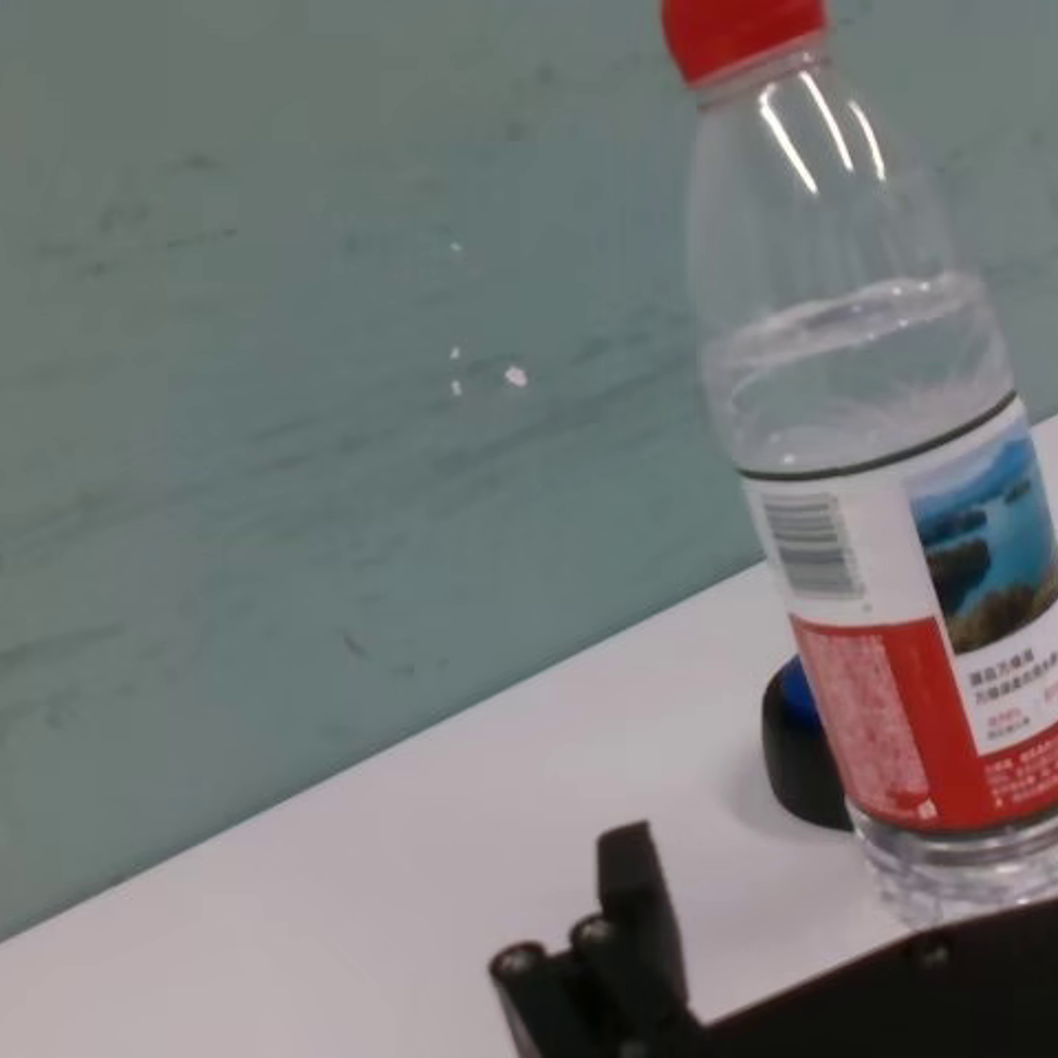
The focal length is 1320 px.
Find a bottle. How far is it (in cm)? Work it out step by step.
Location: (867, 408)
Endpoints: (745, 488), (1017, 397)
Span in the image = sqrt((1017 - 745)^2 + (488 - 397)^2) = 287 px
Physical span ≈ 6.1 cm
Depth = focal length * physical span / span in the image = 1320 * 6.1 / 287 = 28.1 cm
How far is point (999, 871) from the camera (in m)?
0.304
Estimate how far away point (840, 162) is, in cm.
27.0
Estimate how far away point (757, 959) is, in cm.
34.2
